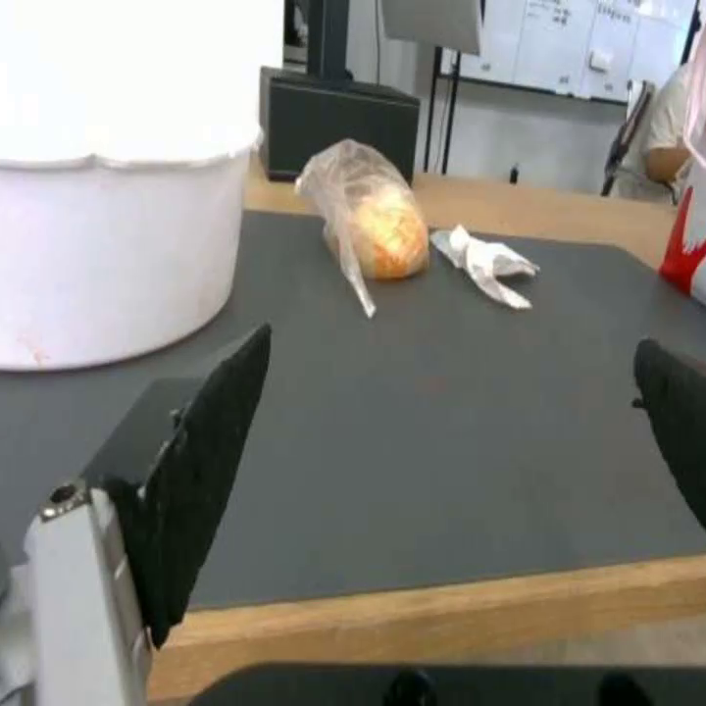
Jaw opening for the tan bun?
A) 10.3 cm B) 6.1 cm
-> B
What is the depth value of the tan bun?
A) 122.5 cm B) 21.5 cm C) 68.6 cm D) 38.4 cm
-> D
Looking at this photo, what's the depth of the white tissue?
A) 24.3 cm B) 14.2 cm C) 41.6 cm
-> C
